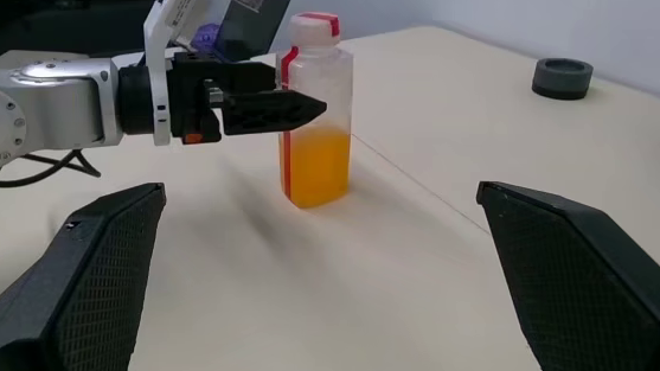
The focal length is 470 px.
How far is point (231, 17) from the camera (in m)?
0.970
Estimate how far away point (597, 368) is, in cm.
6.6
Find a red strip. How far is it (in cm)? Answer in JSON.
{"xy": [293, 55], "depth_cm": 34.2}
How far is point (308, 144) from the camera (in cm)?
36.6
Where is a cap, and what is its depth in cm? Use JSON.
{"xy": [313, 29], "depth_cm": 33.1}
